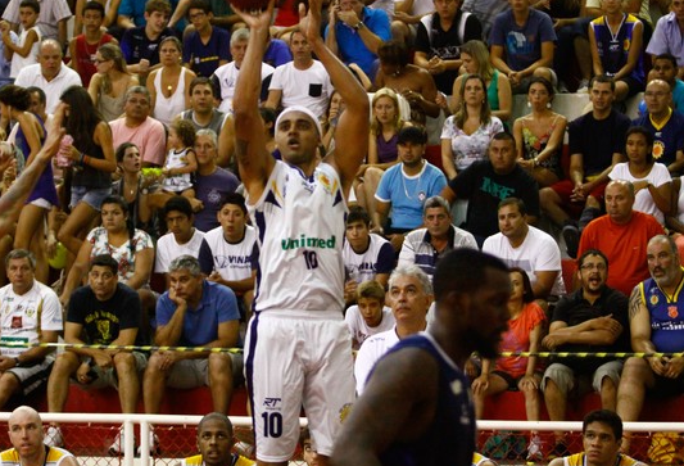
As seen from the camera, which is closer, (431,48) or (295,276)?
(295,276)

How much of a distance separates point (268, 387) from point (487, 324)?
257 cm

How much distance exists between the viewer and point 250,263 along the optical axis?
12087 mm

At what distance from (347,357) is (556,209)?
244 inches

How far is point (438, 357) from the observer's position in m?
4.64

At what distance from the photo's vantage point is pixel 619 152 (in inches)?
524

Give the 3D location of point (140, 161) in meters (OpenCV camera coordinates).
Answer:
(-1.83, -0.65, 13.23)

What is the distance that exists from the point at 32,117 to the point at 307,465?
13.8 feet

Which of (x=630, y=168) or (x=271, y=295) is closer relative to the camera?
(x=271, y=295)

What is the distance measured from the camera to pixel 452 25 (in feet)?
49.1

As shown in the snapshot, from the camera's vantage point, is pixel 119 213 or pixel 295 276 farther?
pixel 119 213

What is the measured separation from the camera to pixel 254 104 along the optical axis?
7.10 m

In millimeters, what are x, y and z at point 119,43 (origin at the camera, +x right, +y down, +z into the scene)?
(-2499, -2138, 16378)

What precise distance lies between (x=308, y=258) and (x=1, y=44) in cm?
997

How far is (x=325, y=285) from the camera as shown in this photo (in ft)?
23.7

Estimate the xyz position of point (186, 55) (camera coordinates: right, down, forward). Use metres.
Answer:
(-1.67, -1.90, 15.65)

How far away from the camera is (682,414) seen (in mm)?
10868

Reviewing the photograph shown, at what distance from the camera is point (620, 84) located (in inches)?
565

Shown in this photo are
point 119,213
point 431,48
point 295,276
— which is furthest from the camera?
point 431,48

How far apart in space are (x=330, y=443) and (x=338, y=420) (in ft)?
0.40

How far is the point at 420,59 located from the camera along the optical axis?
14.9 metres

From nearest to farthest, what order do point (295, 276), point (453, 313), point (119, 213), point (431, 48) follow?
point (453, 313) → point (295, 276) → point (119, 213) → point (431, 48)

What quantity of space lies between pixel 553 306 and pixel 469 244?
0.84 m
